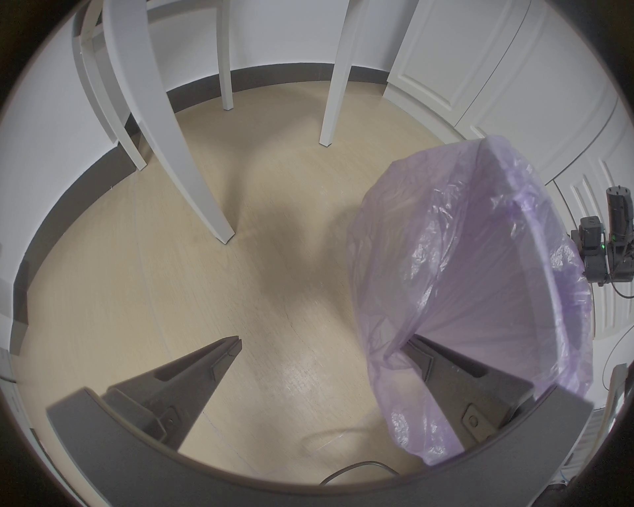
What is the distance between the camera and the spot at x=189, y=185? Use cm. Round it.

Approximately 14 centimeters.

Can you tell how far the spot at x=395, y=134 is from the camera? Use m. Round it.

Approximately 0.48 meters.

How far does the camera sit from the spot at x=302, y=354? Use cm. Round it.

Approximately 22 centimeters.

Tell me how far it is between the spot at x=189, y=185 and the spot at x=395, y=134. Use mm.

Approximately 627 millimeters.

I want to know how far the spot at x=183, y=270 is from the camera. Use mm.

Approximately 232 millimeters.

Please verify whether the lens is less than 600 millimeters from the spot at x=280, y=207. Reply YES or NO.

YES.

